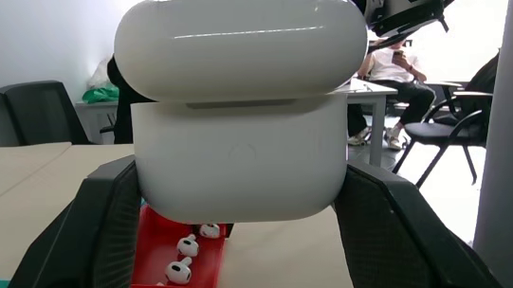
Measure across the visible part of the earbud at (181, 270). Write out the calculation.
Real span: about 1.9 cm
Edges: (166, 269), (191, 271)
Apparent span = sqrt((191 - 166)^2 + (271 - 269)^2) = 25 px
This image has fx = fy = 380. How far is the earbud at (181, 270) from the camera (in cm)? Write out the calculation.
Depth = focal length * real span / apparent span = 380 * 1.9 / 25 = 28.9 cm
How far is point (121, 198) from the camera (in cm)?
8.0
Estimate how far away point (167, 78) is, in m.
0.076
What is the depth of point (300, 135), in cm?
8.4
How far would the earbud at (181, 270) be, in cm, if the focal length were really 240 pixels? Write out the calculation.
Depth = focal length * real span / apparent span = 240 * 1.9 / 25 = 18.2 cm
